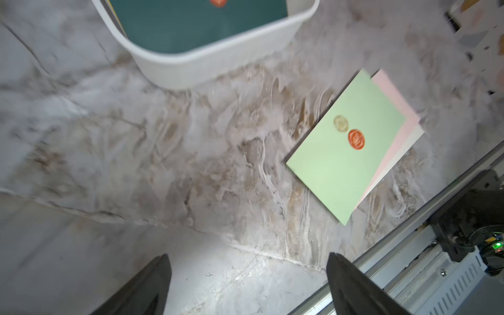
1. How far is the green envelope at x=335, y=168 from my fingertips?
207 mm
2. Estimate how much forward motion is left before the fingertips draw even with the orange seal at x=356, y=137.
203 mm
3. In which lateral direction, left or right, does the orange seal at x=356, y=137 sit relative to the gripper?
right
